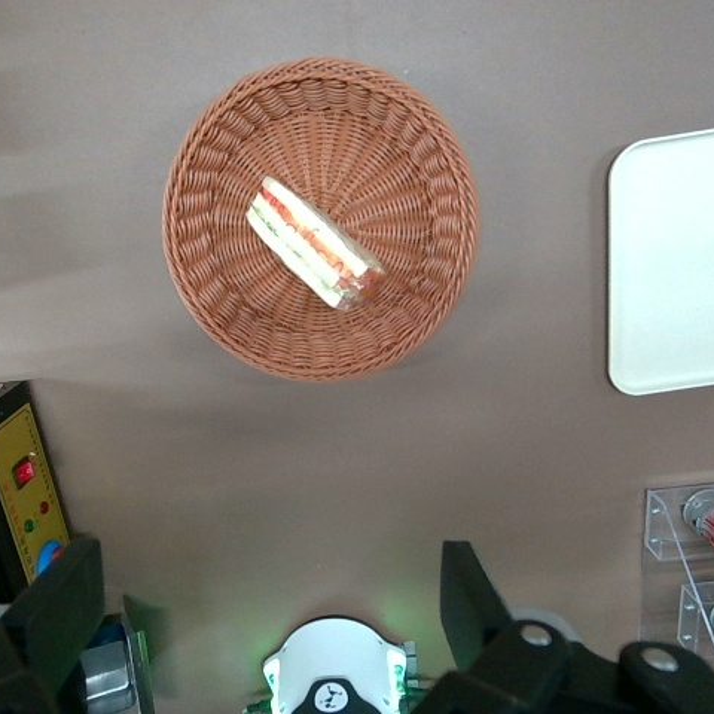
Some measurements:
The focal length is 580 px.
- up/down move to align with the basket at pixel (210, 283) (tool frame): up: 6.3 cm
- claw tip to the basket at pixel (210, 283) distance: 45.0 cm
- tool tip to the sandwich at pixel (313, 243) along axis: 35.6 cm
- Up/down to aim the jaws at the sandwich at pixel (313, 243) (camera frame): up
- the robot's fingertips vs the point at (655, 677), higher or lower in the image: higher
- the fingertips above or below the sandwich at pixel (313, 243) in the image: below
